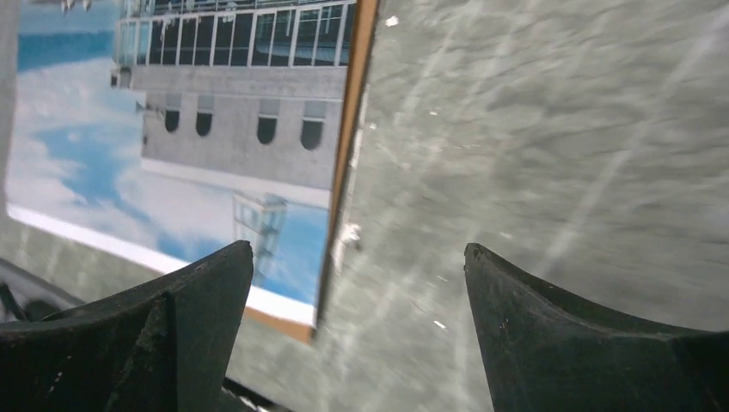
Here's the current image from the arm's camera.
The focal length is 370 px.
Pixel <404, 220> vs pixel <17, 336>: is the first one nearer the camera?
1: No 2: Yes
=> 1
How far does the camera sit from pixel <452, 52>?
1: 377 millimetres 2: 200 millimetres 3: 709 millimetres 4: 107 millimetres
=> 2
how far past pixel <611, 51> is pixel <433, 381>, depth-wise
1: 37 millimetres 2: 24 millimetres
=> 1
